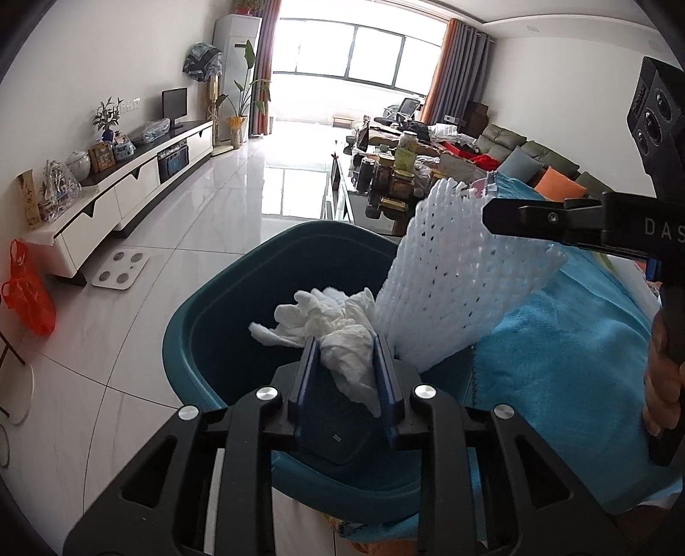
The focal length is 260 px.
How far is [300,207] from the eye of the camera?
167.5 cm

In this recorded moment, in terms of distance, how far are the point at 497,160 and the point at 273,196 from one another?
6.803 ft

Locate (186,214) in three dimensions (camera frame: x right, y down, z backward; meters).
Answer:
(-0.988, -0.375, -1.384)

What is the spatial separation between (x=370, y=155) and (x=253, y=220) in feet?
2.489

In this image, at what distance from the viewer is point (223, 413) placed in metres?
0.067

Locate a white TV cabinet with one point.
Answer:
(120,193)

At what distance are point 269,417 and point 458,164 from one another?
113.7 cm

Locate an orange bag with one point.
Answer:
(30, 295)

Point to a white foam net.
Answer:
(454, 278)

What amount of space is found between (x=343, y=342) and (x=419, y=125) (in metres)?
3.021

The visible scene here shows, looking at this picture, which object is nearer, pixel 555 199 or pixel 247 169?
pixel 555 199

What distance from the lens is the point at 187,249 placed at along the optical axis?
1147 millimetres

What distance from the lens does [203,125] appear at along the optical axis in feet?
6.025

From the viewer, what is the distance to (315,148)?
2856 millimetres

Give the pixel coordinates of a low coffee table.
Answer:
(373, 225)

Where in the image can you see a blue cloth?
(557, 351)

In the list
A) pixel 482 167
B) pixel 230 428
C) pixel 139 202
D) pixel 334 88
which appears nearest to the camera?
pixel 230 428

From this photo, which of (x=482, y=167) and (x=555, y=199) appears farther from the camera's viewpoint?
(x=482, y=167)

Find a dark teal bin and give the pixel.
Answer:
(184, 325)

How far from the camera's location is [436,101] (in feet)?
9.051

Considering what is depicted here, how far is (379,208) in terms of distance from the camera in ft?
3.011

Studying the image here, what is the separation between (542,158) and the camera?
1.626 meters

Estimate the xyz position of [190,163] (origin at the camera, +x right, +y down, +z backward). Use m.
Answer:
(-1.292, -0.928, -1.760)
